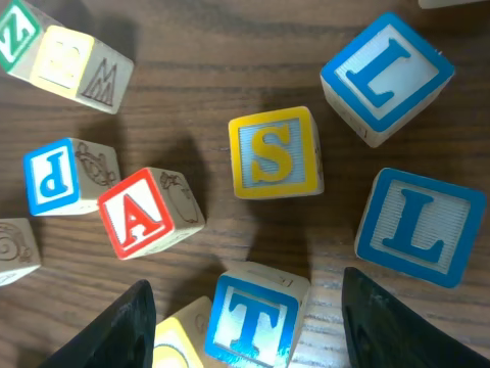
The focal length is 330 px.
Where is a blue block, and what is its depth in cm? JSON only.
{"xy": [422, 219], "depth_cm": 10.0}
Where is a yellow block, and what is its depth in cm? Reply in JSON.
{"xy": [65, 47], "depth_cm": 15.2}
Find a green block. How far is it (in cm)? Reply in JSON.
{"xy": [11, 36], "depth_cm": 16.5}
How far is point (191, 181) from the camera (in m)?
0.16
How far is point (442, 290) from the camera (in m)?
0.12
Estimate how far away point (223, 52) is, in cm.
15.9
